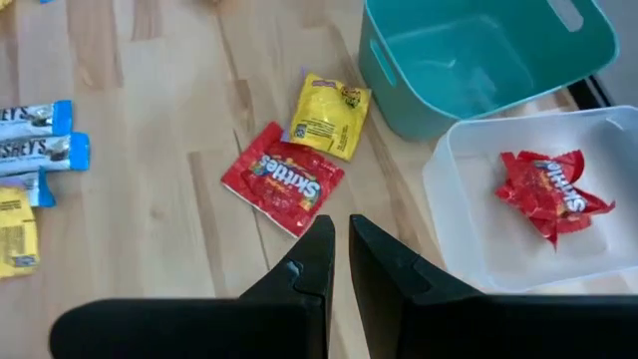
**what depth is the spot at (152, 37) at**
0.318 m

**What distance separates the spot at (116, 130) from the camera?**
0.285 m

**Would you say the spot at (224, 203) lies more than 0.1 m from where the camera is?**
Yes

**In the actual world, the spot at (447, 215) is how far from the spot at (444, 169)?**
0.038 m

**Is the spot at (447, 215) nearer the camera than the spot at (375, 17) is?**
Yes

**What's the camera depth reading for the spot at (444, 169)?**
0.253 m

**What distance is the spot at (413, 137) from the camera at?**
0.295 m

